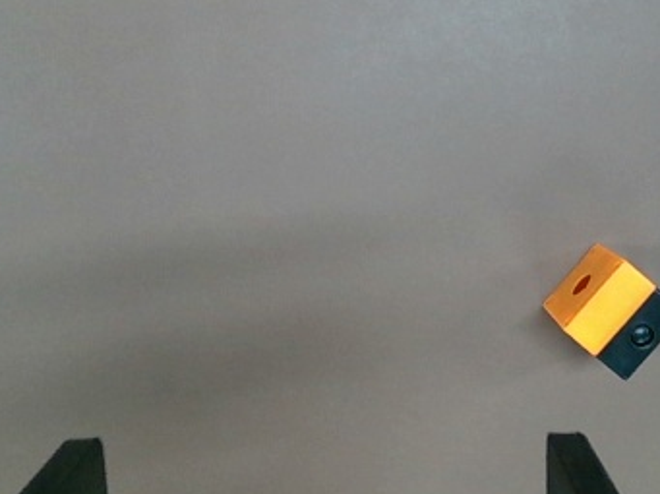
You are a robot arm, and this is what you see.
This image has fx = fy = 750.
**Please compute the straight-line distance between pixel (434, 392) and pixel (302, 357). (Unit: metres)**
0.12 m

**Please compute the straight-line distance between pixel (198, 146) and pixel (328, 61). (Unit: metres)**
0.13 m

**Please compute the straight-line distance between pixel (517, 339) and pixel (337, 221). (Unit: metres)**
0.19 m

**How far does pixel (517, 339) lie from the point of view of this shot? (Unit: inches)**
26 in

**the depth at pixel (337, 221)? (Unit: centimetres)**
64 cm

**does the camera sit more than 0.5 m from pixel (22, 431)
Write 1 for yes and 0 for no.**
1

